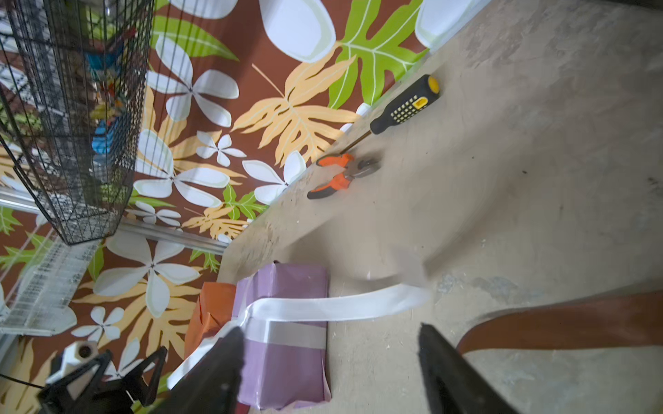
Q: how much the gripper must go left-right, up-down and front-back for touching the lilac box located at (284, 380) (centimeters)? Digits only. Use signs: + is right and up and forward.
A: -4.7, -16.2, 7.3
Q: How much do the fingers need to go left or right to get in line with the narrow brown satin ribbon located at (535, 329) (centimeters)? Digits only. Use signs: + is right.
A: 12.0
Q: Would the gripper still be short of the narrow brown satin ribbon after advancing 7 centimeters in the direction it points? Reply YES or NO.
A: NO.
